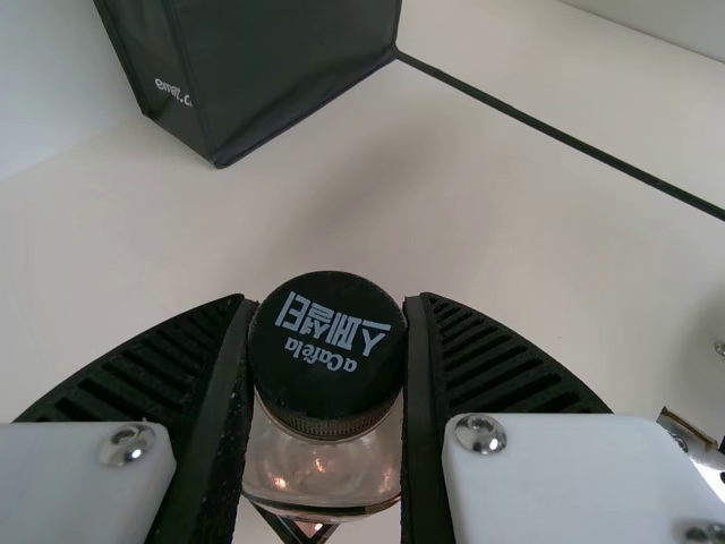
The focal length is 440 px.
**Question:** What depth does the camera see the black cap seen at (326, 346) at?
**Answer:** 0.105m

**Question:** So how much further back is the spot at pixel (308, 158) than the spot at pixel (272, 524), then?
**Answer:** 0.185m

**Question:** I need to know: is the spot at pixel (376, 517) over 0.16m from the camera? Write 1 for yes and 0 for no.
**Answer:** 1

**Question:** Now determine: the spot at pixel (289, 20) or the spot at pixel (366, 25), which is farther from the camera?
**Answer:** the spot at pixel (366, 25)

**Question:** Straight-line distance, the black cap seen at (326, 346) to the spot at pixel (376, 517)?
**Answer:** 0.215m

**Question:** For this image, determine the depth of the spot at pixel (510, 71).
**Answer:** 0.555m

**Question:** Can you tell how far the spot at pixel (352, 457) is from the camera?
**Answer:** 0.116m

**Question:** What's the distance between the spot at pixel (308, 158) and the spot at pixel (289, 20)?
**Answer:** 0.125m

